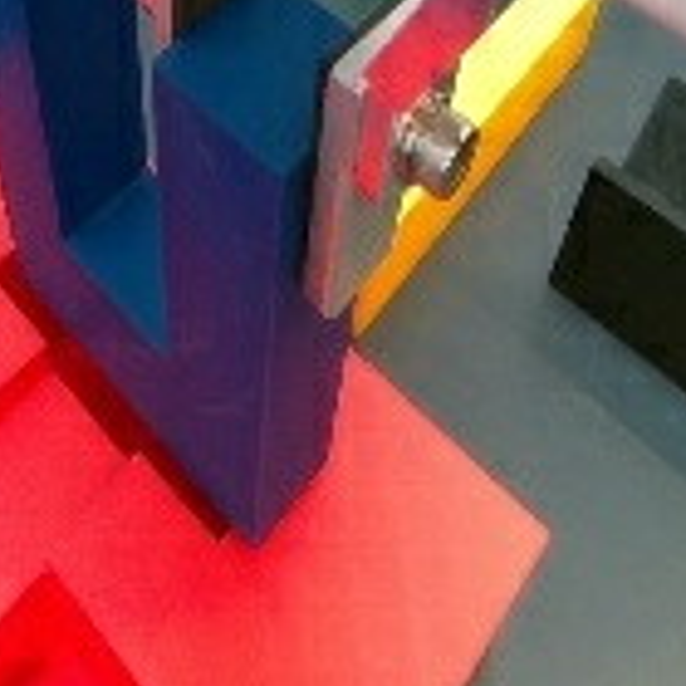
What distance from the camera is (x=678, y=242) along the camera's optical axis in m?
0.292

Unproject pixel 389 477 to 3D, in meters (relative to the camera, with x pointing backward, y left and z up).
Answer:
(-0.217, -0.012, -0.028)

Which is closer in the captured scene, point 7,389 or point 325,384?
point 325,384

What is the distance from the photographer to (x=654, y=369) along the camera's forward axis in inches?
12.70

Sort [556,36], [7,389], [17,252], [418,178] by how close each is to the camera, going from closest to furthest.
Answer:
[418,178] → [7,389] → [17,252] → [556,36]

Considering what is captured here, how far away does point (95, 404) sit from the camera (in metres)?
0.233

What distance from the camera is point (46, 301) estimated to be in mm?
231

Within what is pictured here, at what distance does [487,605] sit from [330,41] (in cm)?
11.6

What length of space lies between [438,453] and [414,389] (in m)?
0.079

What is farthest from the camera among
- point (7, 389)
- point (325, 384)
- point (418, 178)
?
point (7, 389)

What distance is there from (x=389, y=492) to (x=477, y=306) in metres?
0.126

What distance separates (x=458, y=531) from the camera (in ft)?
0.696

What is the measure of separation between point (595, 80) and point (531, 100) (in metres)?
0.059

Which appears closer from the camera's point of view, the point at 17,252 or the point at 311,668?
the point at 311,668

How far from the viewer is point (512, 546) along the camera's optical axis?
0.212 m

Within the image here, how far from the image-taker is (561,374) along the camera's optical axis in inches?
12.39

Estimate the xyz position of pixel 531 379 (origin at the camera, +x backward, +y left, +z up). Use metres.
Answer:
(-0.311, -0.072, -0.011)

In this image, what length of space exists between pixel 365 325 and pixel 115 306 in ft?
0.426

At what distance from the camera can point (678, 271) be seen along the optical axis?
297 millimetres

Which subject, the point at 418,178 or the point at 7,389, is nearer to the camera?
the point at 418,178

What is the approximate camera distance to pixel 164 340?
0.630 feet

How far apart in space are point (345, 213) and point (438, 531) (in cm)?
10.0

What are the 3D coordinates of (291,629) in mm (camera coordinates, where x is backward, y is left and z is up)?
(-192, 13, -54)
